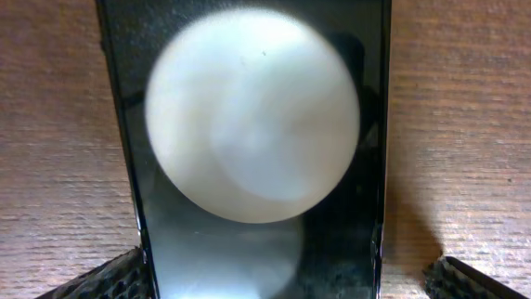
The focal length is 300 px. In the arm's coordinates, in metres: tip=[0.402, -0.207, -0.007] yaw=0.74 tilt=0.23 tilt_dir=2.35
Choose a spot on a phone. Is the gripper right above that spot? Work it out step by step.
Phone: at (293, 268)
Where the gripper would land: (294, 270)
Gap right in the picture ≈ 0.001 m
Gap up in the picture ≈ 0.002 m
Picture right, in the arm's axes = (cos(yaw), sin(yaw)) = (cos(0.74), sin(0.74)) = (0.738, 0.674)
Picture up, in the arm's axes = (-sin(yaw), cos(yaw)) = (-0.674, 0.738)
Move = gap right * picture right + gap up * picture up = 0.001 * (0.738, 0.674) + 0.002 * (-0.674, 0.738) = (-0.001, 0.002) m
Target = tip + move = (0.402, -0.207) + (-0.001, 0.002) = (0.401, -0.205) m
Length of the move = sqrt((-0.001)^2 + 0.002^2) = 0.002 m
Lined up (within 0.02 m)? 0.002 < 0.02, so yes
